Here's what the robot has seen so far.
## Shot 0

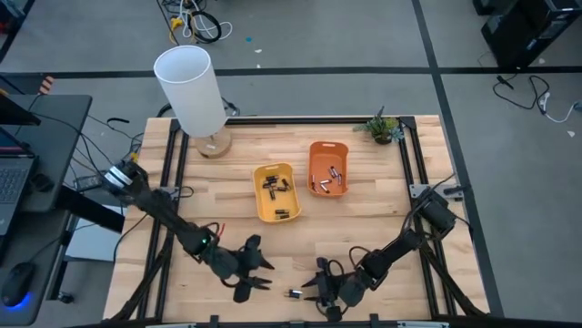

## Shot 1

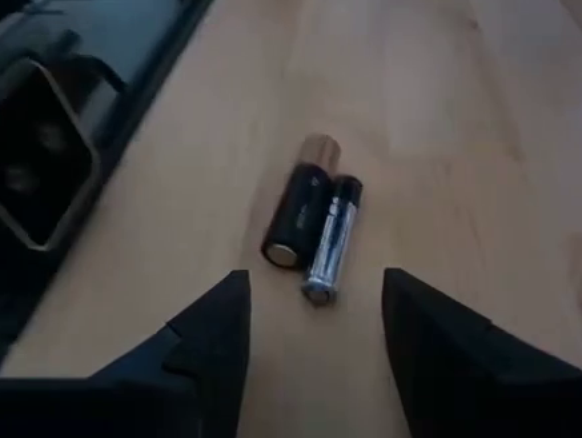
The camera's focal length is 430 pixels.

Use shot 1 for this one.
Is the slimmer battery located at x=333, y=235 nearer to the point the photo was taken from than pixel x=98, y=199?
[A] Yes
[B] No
[A] Yes
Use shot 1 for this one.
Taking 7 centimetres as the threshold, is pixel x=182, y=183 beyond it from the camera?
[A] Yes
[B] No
[A] Yes
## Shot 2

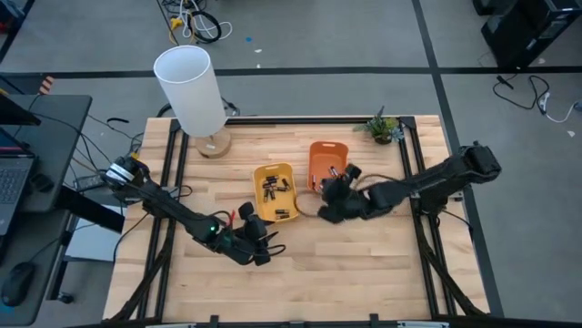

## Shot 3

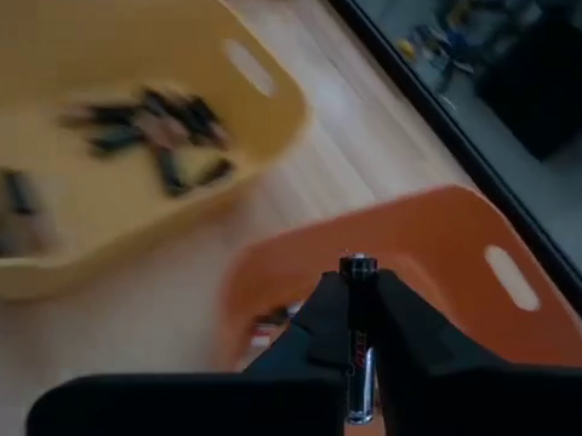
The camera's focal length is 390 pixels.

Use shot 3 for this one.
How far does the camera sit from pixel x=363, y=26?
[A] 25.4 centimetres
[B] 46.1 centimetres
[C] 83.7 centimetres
[B] 46.1 centimetres
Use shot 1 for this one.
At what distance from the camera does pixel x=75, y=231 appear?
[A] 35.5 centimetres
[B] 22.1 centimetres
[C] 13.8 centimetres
[C] 13.8 centimetres
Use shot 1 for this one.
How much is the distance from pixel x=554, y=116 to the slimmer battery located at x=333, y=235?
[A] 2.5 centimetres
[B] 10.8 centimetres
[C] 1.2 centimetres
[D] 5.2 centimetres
[B] 10.8 centimetres
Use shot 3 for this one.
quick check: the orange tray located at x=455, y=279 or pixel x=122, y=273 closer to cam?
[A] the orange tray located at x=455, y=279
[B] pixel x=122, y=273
[B] pixel x=122, y=273
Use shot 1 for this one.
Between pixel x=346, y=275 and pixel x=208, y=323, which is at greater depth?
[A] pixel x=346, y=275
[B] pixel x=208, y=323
[A] pixel x=346, y=275
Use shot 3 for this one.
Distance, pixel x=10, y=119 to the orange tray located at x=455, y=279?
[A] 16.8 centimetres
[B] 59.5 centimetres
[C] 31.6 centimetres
[C] 31.6 centimetres
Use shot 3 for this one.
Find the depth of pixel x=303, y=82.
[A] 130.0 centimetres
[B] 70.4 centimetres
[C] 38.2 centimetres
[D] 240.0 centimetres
[C] 38.2 centimetres
